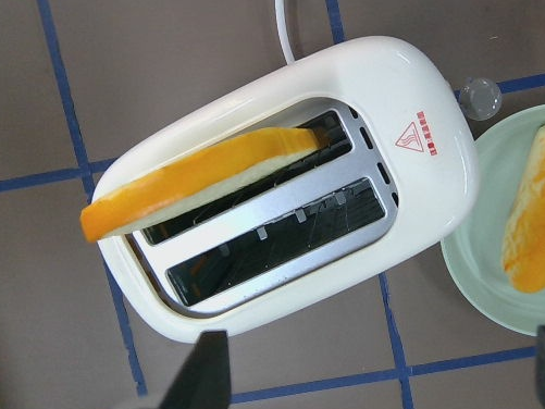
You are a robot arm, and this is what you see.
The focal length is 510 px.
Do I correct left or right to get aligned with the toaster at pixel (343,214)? left
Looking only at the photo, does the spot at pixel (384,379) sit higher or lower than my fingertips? lower
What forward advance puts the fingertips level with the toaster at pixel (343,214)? about 13.6cm
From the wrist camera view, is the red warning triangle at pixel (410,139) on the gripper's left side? no
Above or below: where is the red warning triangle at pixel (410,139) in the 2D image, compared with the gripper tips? above
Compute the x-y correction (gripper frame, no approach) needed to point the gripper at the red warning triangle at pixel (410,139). right: 2.5cm, up: 5.3cm
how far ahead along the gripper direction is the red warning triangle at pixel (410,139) about 11.9cm
